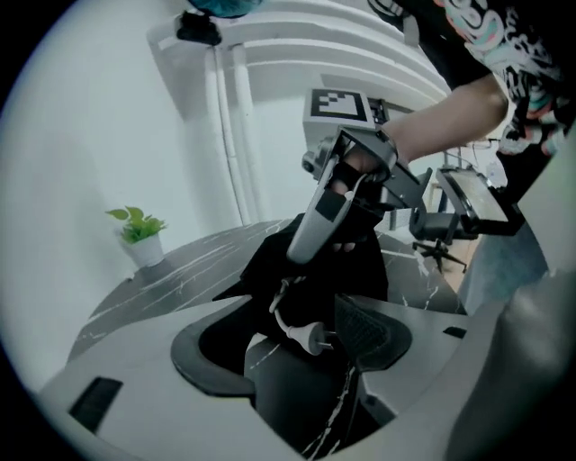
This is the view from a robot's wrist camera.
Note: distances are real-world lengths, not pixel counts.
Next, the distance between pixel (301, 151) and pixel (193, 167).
Around 797 mm, point to point.

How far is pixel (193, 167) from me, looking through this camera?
Roughly 798 mm.

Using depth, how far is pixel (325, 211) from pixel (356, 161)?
About 61 mm apart.

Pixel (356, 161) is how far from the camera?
Looks like 118 mm.

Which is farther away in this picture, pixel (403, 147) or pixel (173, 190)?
Farther: pixel (173, 190)

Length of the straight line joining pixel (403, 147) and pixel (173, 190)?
Straight line: 941 mm.

